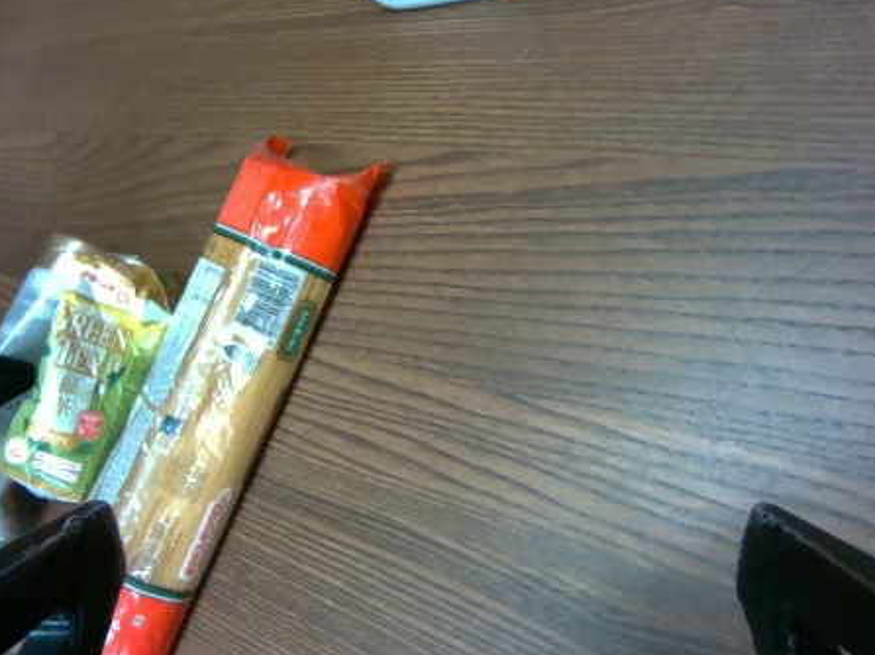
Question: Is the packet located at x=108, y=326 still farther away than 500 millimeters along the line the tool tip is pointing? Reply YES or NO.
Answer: NO

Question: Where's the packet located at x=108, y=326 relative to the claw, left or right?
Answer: left

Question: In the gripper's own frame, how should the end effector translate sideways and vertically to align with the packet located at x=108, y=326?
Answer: left: 181 millimeters; down: 88 millimeters

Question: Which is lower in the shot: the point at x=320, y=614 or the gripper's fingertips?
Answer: the point at x=320, y=614

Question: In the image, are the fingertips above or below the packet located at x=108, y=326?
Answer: below

